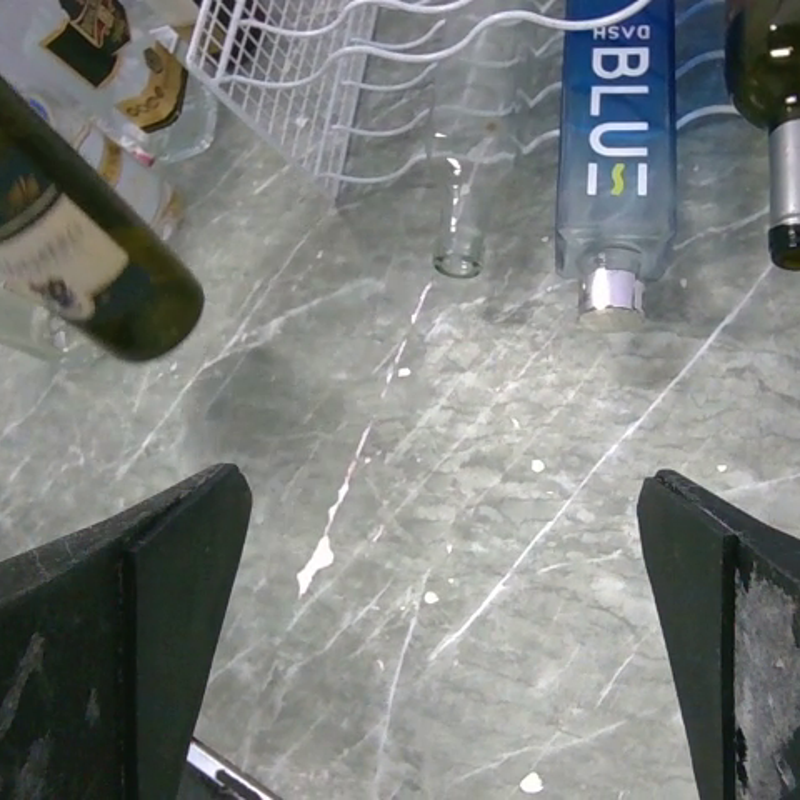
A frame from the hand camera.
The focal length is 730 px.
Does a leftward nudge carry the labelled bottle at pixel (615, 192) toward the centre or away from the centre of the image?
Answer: Toward the centre
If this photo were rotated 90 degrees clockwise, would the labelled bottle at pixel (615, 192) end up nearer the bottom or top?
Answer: Bottom
